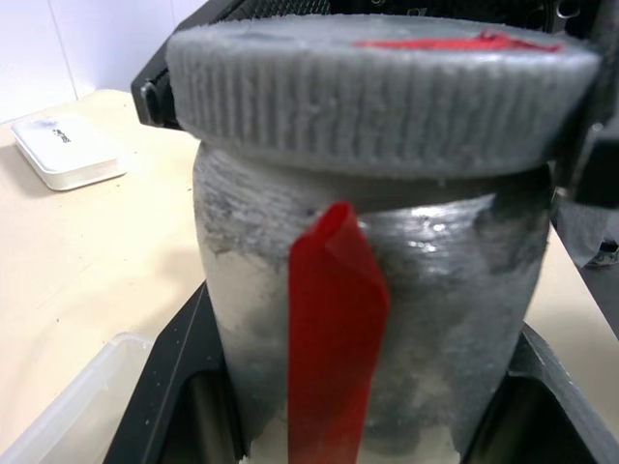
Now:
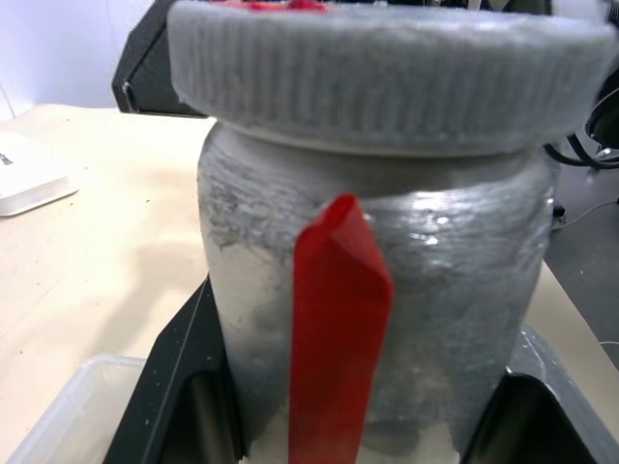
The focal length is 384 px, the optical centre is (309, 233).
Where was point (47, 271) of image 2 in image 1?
[90, 246]
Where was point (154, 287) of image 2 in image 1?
[187, 274]
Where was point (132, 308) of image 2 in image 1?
[164, 292]
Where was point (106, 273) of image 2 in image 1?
[144, 254]
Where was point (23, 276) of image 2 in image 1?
[68, 249]
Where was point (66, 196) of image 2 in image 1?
[114, 177]
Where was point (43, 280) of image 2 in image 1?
[85, 254]
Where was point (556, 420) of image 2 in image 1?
on the gripper
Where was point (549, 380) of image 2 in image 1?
on the gripper
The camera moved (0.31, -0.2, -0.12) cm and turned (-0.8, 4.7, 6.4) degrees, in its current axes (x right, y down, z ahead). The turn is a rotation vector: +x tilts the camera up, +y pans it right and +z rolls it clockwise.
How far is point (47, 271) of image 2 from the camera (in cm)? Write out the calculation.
Match in image 1: (90, 246)
Lens distortion: small
Corrected for the turn = (90, 246) rotated by (0.8, -4.7, -6.4) degrees = (49, 269)
Shift in x = 49 - 47 = 2 px, too small to triangulate
Depth ~ 30.3 cm
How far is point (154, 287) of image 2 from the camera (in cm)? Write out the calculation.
Match in image 1: (187, 274)
Lens distortion: small
Corrected for the turn = (187, 274) rotated by (0.8, -4.7, -6.4) degrees = (157, 285)
Shift in x = 157 - 154 = 3 px, too small to triangulate
Depth ~ 28.4 cm
